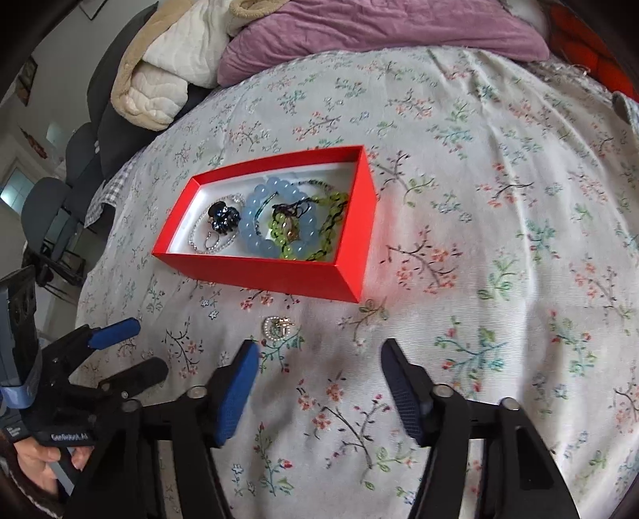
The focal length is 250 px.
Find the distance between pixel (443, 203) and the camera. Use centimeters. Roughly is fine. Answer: I'd estimate 17 cm.
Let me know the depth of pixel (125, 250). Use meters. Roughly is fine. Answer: 0.33 m or so.
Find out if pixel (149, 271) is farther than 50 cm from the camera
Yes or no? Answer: no
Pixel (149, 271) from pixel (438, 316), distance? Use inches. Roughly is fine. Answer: About 12 in.
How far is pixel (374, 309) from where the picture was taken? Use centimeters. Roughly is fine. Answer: The camera is 16 cm from pixel (374, 309).
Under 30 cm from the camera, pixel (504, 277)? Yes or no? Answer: yes
